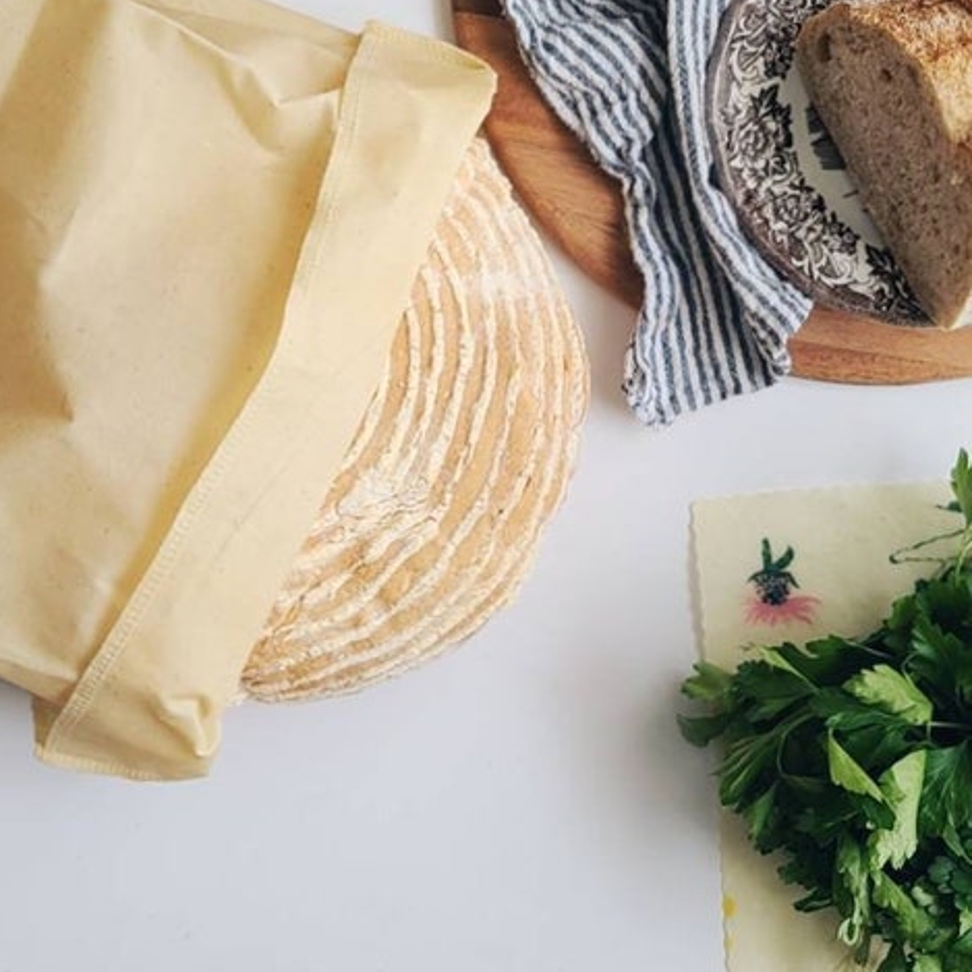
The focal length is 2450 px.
From where the picture was taken, the green parsley leaf near (892, 693) is about 40.6 inches away.
